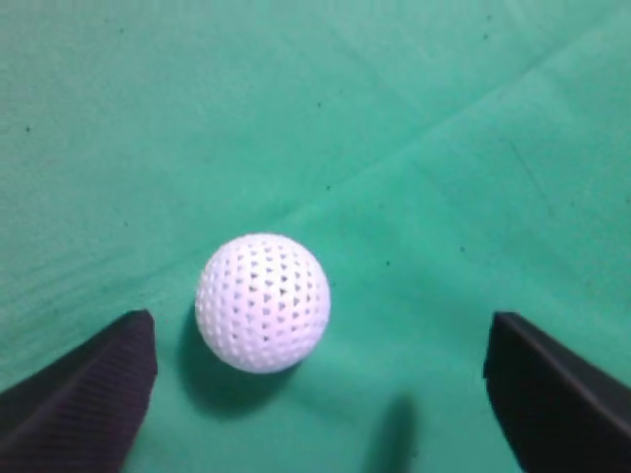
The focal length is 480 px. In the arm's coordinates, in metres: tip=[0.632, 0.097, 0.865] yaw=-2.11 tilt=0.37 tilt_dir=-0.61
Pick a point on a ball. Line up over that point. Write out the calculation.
Ball: pixel (263, 303)
Where the gripper would land: (318, 310)
Offset right in the picture ≈ -0.015 m
Offset up in the picture ≈ 0.010 m
Picture right, in the arm's axes = (cos(yaw), sin(yaw)) = (cos(-2.11), sin(-2.11)) = (-0.513, -0.858)
Picture up, in the arm's axes = (-sin(yaw), cos(yaw)) = (0.858, -0.513)
Move = offset right × picture right + offset up × picture up = -0.015 × (-0.513, -0.858) + 0.010 × (0.858, -0.513) = (0.016, 0.008) m
Goal = tip + move = (0.632, 0.097) + (0.016, 0.008) = (0.648, 0.105) m
Distance to move = √(0.016² + 0.008²) = 0.018 m
Lined up already (within 0.02 m)? 0.018 < 0.02, so yes
